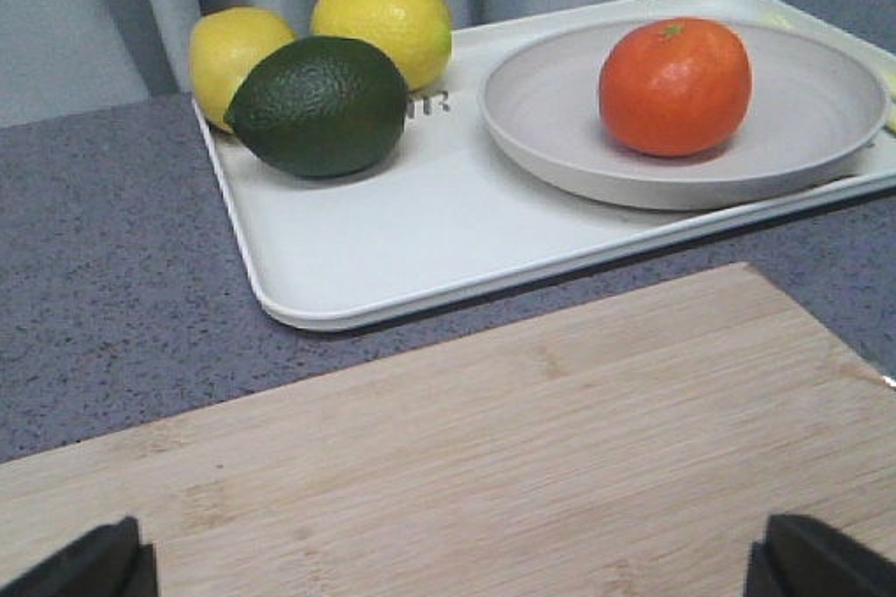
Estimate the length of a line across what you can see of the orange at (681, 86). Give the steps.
Real size ≈ 6.8 cm
Edge pixels: (599, 86), (751, 86)
Size in the image = 751 − 599 = 152 px
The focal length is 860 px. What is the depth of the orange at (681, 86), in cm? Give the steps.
Distance from the camera = focal length × real size ÷ size in the image = 860 × 6.8 ÷ 152 = 38.5 cm
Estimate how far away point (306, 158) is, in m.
0.407
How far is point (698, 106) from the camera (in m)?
0.391
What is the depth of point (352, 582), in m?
0.237
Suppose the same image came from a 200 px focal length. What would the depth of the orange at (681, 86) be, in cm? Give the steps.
Distance from the camera = focal length × real size ÷ size in the image = 200 × 6.8 ÷ 152 = 8.9 cm
